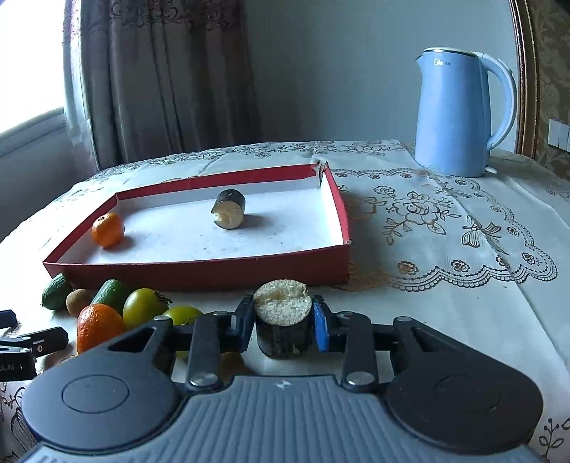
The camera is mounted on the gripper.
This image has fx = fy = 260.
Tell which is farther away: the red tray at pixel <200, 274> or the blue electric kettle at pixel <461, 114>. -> The farther one is the blue electric kettle.
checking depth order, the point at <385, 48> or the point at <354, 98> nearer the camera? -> The point at <385, 48>, by the look of it.
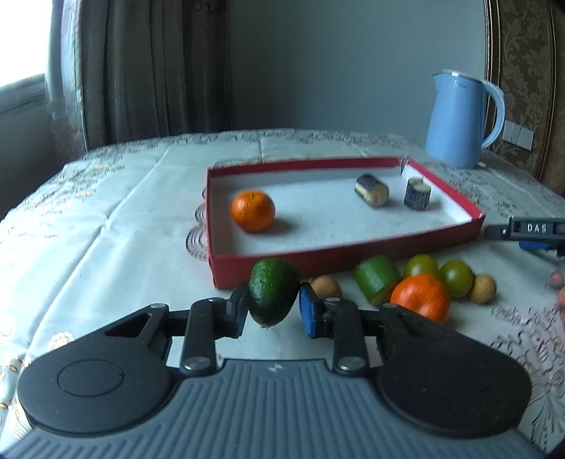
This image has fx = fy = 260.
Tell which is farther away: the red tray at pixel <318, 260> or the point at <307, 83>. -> The farther one is the point at <307, 83>.
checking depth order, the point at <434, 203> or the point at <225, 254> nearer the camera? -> The point at <225, 254>, by the look of it.
